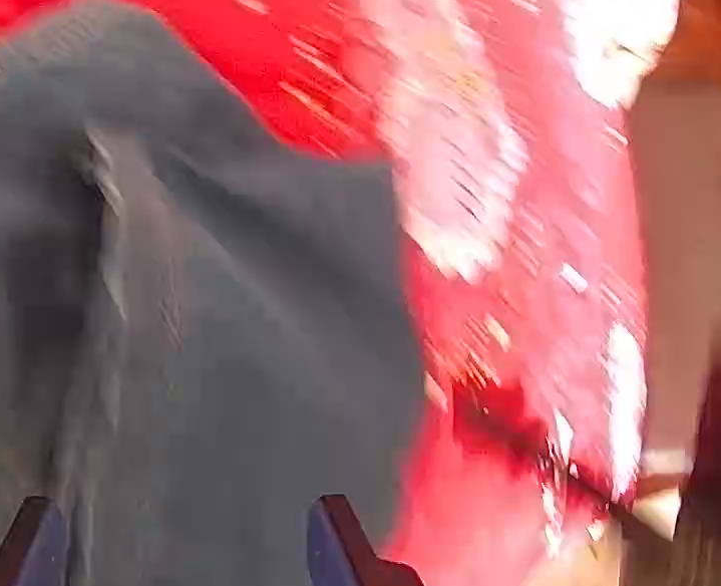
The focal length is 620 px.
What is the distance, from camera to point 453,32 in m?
0.44

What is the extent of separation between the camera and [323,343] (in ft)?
0.72

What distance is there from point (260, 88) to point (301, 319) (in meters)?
0.11

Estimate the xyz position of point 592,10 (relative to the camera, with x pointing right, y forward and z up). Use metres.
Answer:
(0.383, 0.841, 0.428)

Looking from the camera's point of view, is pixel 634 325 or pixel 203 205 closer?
pixel 203 205

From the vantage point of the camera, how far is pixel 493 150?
1.528ft

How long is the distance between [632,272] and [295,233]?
2.657 ft

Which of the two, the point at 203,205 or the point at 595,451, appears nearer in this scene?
the point at 203,205

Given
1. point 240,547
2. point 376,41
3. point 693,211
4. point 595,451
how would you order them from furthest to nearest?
point 693,211 > point 595,451 > point 376,41 > point 240,547

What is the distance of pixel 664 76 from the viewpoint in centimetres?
104.4

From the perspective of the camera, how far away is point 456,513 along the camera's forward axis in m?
0.38

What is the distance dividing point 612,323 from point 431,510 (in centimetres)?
50.0

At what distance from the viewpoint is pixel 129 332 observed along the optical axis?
0.16m

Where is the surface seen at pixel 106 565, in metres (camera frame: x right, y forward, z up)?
(-0.067, 0.147, -0.075)

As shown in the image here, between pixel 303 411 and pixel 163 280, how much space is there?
7.0 cm

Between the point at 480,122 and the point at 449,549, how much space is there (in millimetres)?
299

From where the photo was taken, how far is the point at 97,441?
0.15 meters

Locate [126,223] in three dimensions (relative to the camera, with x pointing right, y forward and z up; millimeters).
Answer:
(-63, 159, 20)

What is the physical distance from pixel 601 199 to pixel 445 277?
48.9cm

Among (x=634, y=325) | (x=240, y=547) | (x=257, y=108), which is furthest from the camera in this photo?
(x=634, y=325)

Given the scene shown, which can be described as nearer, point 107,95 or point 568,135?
point 107,95

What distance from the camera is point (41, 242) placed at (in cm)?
14.8

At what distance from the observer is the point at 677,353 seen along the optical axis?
1.00 metres
